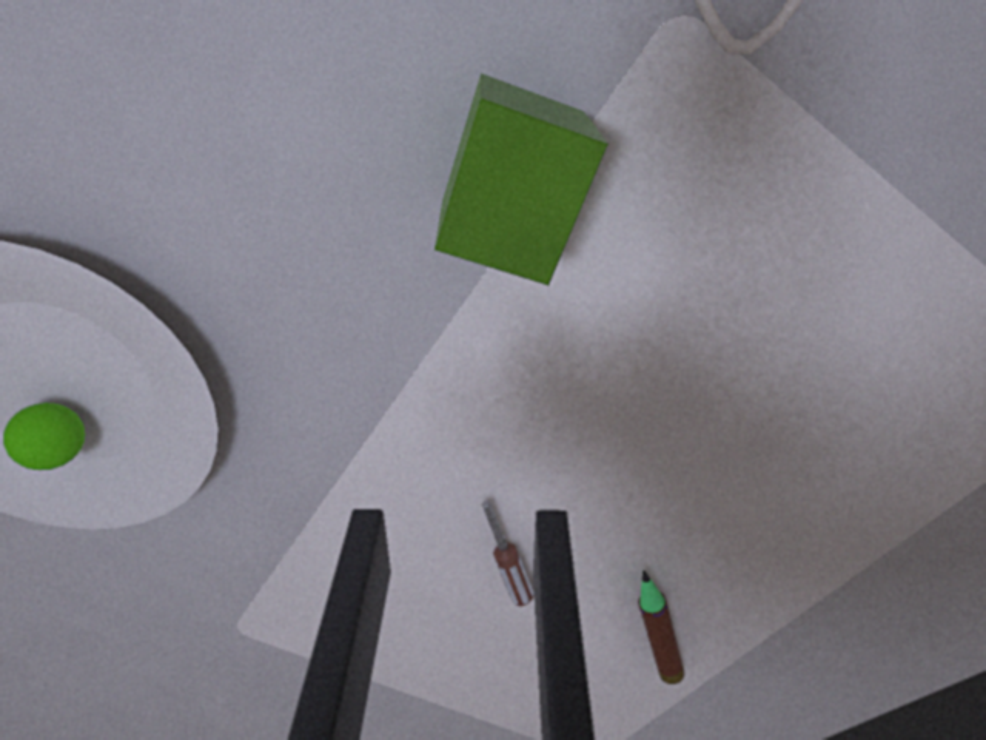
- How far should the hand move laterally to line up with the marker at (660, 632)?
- 105 millimeters right
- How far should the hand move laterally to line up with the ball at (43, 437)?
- 195 millimeters left
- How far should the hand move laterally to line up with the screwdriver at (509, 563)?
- 13 millimeters right
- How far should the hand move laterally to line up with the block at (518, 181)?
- 13 millimeters right
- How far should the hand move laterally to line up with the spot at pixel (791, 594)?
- 188 millimeters right
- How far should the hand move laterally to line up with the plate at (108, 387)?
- 178 millimeters left
